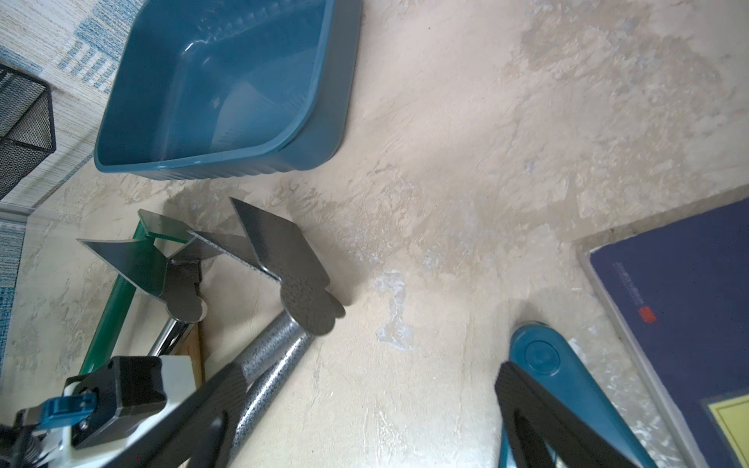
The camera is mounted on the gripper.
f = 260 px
Q1. I need to know whether the speckled grey shaft seen at 261,355 is less than 20 centimeters from the hand's fingertips.
A1. yes

